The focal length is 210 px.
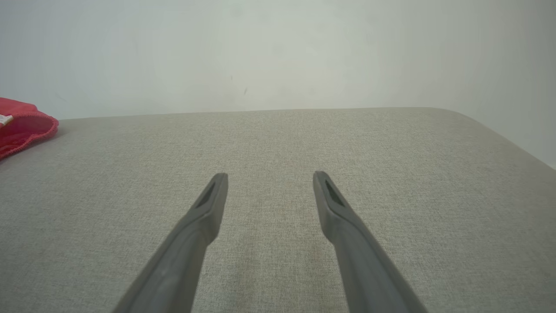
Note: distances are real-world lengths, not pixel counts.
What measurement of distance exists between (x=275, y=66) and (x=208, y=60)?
0.179 m

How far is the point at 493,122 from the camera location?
0.599m

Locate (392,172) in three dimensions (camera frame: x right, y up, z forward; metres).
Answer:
(0.132, 0.001, 0.249)

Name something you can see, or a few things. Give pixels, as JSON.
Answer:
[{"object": "garment", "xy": [21, 126]}]

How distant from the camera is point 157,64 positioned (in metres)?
0.570

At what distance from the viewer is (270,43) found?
528mm

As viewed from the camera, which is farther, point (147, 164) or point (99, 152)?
point (99, 152)

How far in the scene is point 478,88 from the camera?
0.552 m

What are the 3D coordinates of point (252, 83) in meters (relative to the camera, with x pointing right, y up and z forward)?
(-0.074, 0.247, 0.584)

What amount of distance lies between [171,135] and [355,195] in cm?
29.4

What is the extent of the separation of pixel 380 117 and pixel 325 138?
5.90 inches

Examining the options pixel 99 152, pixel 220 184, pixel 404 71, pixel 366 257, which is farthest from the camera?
pixel 404 71

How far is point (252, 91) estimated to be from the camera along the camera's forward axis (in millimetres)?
597

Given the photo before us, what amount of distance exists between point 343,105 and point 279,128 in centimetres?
33.6

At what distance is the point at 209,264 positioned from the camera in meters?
0.172

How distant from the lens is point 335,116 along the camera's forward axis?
396mm

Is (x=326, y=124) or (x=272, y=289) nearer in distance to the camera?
(x=272, y=289)

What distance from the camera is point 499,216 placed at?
19.5 cm
